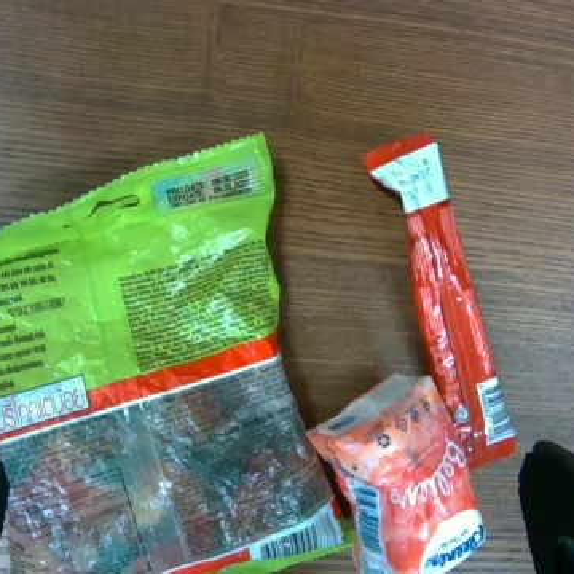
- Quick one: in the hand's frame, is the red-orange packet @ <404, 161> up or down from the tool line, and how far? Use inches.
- It's 0.9in up in the gripper's frame.
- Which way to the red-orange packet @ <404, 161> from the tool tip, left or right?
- That's right.
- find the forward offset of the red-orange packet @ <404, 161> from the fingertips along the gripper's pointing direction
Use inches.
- 5.9in or so.
